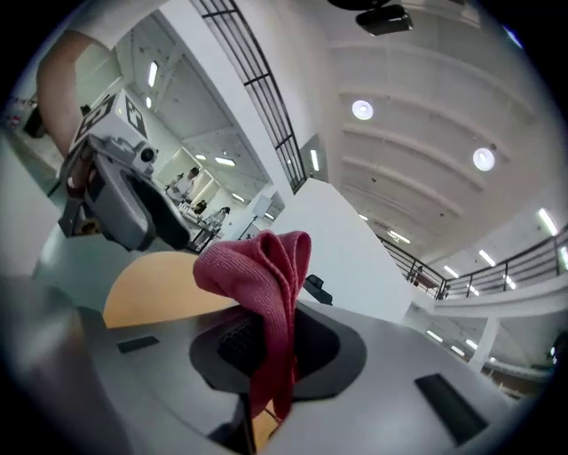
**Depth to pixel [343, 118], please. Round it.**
The distance between the lens and pixel [343, 118] is 13 ft.

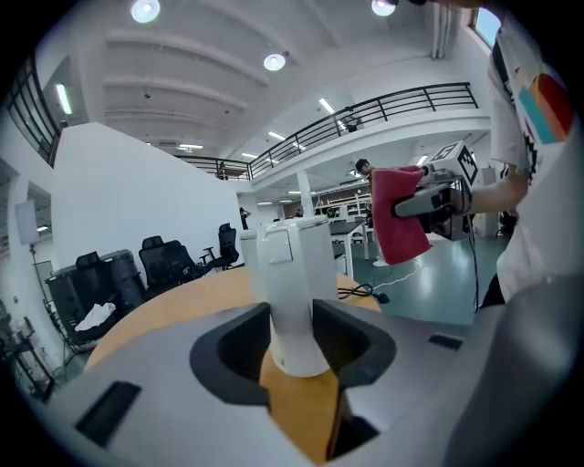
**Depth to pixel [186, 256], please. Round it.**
The distance between the lens and pixel [186, 256] is 7 ft.

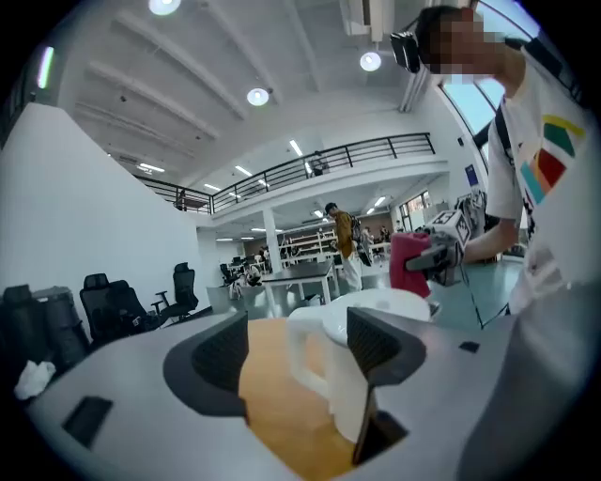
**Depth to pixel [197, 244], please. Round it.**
The distance between the lens and pixel [197, 244] is 9 ft.

